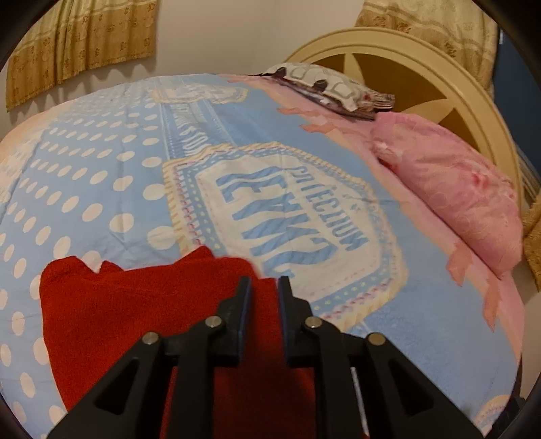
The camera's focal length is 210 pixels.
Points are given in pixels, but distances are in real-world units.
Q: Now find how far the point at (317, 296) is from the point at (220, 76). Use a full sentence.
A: The point at (220, 76) and the point at (317, 296) are 1.067 m apart.
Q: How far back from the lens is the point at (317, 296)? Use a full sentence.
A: The camera is separated from the point at (317, 296) by 0.193 m.
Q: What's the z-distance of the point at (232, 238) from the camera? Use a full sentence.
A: The distance between the lens and the point at (232, 238) is 0.215 m.
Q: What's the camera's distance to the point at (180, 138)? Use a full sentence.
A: The distance between the camera and the point at (180, 138) comes out to 0.321 m.
